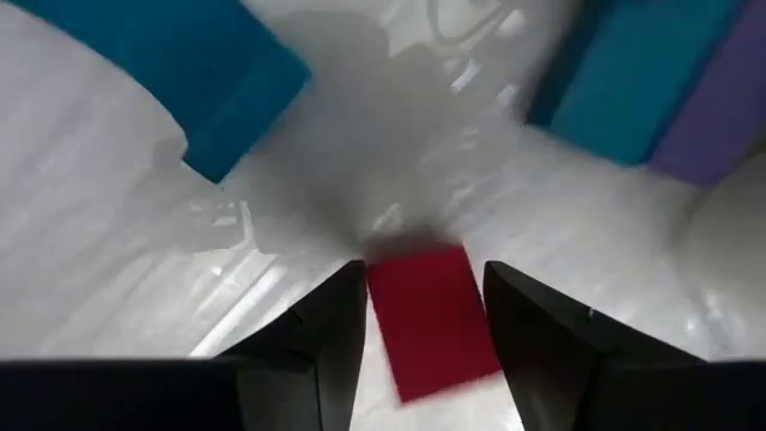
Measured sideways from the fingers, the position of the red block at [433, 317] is 4 millimetres to the right.
